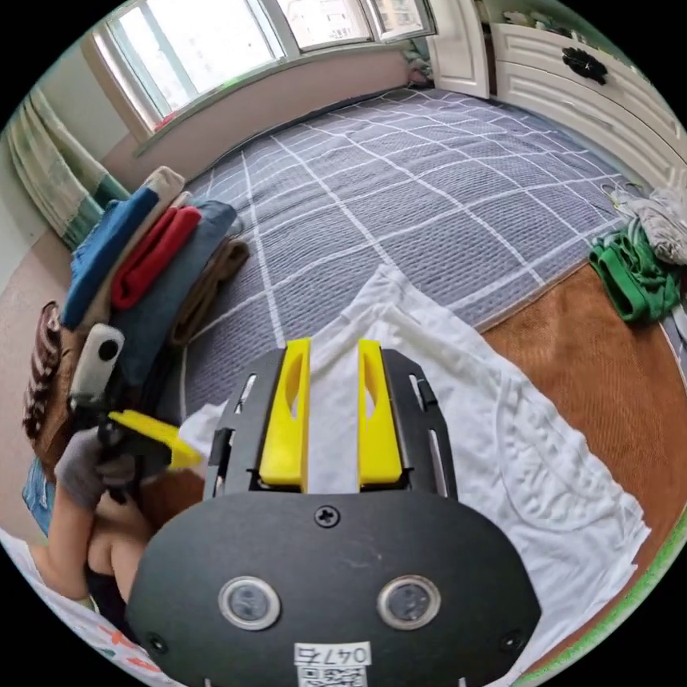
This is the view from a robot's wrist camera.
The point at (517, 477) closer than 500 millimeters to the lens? Yes.
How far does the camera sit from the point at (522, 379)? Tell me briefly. Looks like 261 millimeters.
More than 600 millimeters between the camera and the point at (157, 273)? No.
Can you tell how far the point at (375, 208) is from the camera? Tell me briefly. Estimated at 505 millimeters.
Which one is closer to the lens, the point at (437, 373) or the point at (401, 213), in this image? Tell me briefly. Closer: the point at (437, 373)
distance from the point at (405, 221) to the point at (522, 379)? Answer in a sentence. They're about 401 millimeters apart.
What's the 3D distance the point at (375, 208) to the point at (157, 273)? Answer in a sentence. They're about 515 millimeters apart.
